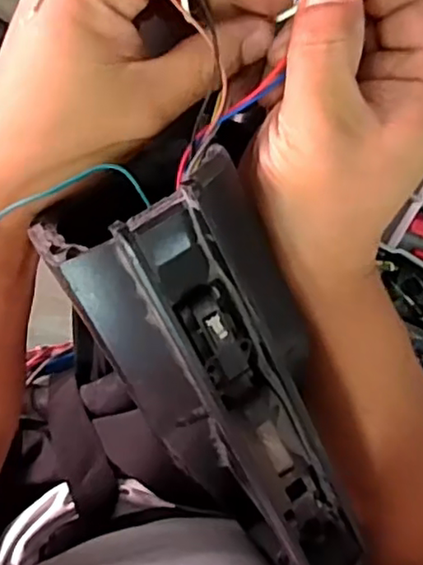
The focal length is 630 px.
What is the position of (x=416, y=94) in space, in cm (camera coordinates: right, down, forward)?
(7.1, -6.6, 22.5)

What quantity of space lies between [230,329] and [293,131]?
0.07 m

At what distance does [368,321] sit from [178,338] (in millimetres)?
87

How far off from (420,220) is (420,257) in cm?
4.6

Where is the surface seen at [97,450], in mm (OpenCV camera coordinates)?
(-78, 114, 421)

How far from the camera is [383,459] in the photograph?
28.6cm

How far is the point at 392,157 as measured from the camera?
22.5 centimetres

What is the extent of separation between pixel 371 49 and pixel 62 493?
0.32m

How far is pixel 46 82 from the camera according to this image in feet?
0.69

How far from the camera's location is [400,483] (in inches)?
11.27

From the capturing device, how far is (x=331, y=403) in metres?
0.28

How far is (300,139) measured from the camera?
0.22 metres

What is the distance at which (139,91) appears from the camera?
0.728ft

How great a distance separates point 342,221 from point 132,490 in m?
0.25

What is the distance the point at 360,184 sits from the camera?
0.23 meters

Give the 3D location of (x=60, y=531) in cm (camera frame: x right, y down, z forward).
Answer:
(-9.8, 16.1, 40.0)

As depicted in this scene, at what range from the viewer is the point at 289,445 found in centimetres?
25.3

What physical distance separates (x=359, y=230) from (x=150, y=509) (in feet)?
0.84
